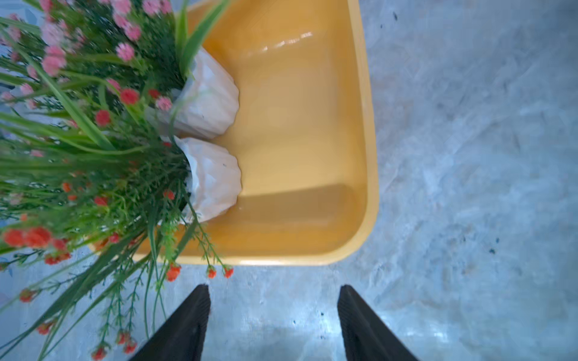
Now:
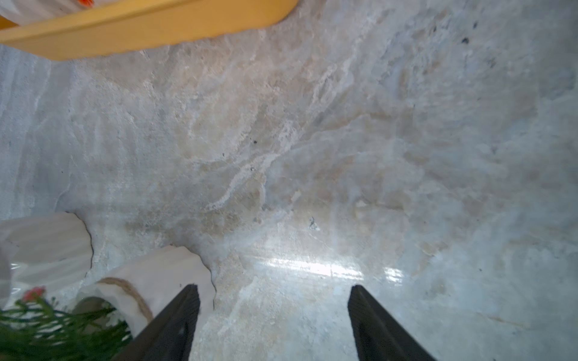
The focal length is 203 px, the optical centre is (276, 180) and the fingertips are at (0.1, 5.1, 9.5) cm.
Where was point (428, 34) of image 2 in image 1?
[459, 242]
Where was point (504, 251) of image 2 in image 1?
out of view
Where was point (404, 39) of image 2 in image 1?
[440, 244]
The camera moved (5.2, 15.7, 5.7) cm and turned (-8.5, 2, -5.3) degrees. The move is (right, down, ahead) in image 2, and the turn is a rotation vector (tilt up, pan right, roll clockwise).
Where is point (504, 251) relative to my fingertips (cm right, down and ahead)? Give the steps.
Same point in image 1: out of view, so can't triangulate
Estimated depth: about 16.1 cm
Right of the camera: about 18.1 cm
Down from the camera: about 5.3 cm
From the fingertips = (right, down, depth) - fingertips = (18.1, 5.3, 16.1) - (0.1, 5.1, 9.5) = (18.0, 0.2, 6.6) cm
Between the fingers? no
